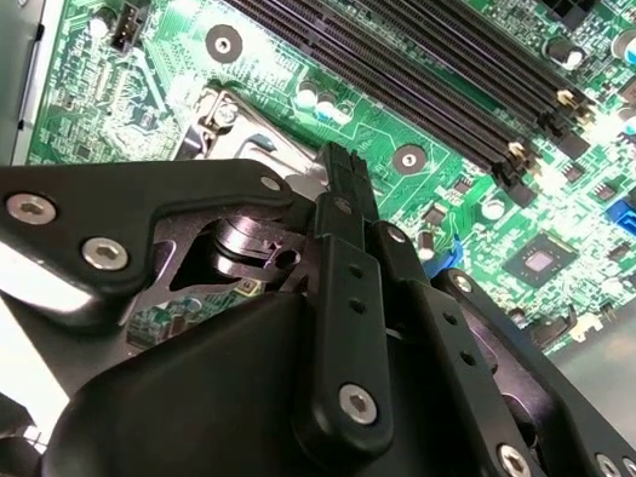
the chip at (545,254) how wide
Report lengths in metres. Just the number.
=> 0.022
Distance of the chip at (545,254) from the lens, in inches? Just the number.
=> 7.7
